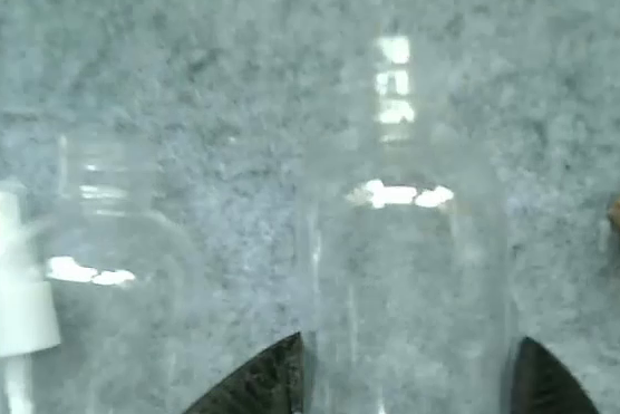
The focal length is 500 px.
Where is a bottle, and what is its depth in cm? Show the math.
Location: (403, 223)
Opposite edges: (301, 280), (506, 277)
Apparent size = sqrt((506 - 301)**2 + (280 - 277)**2) = 205 px
Real size ~ 5.0 cm
Depth = focal length * real size / apparent size = 500 * 5.0 / 205 = 12.2 cm
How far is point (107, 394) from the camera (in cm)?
13.3
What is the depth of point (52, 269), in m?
0.132
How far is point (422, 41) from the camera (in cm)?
11.7
